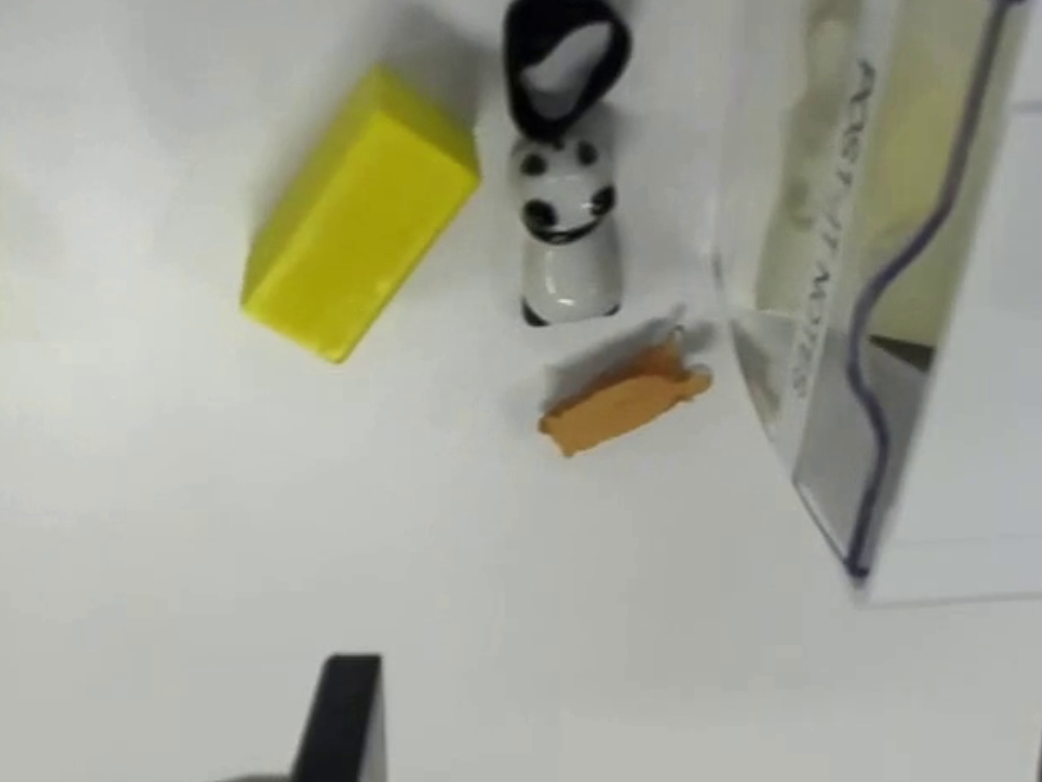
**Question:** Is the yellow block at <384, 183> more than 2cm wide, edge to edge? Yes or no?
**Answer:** Yes.

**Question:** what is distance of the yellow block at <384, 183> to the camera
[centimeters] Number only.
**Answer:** 28.2

